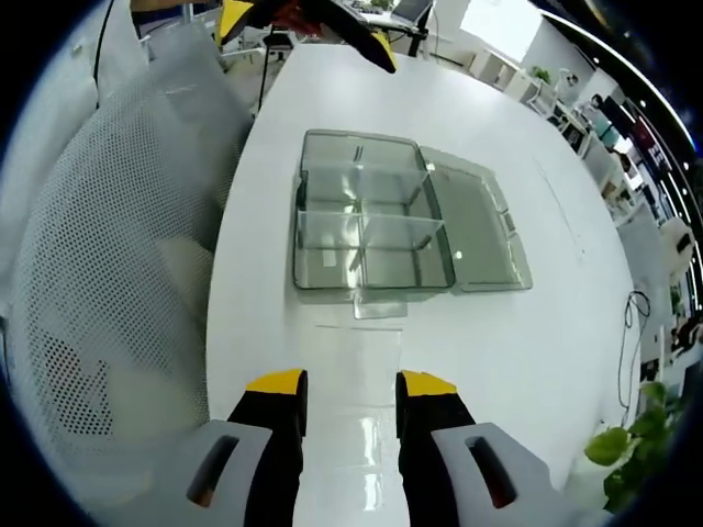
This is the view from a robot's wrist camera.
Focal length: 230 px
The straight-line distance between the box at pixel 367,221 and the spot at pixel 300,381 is 11.9 cm.
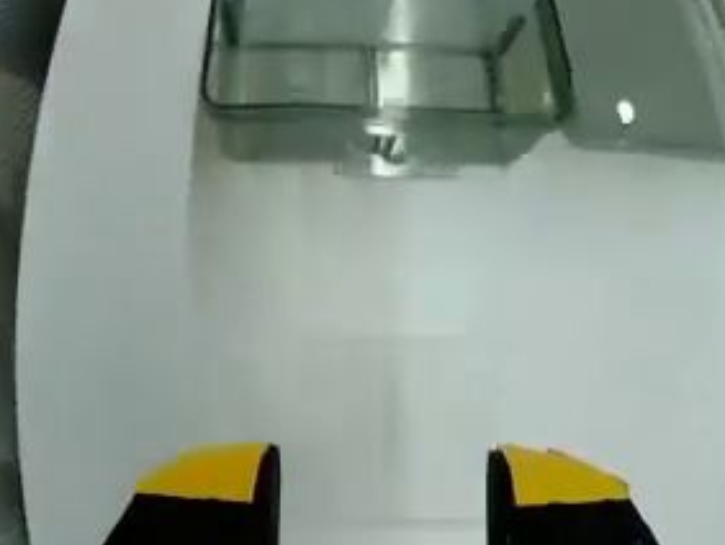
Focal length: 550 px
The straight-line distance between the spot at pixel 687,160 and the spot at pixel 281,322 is 18.9 cm.
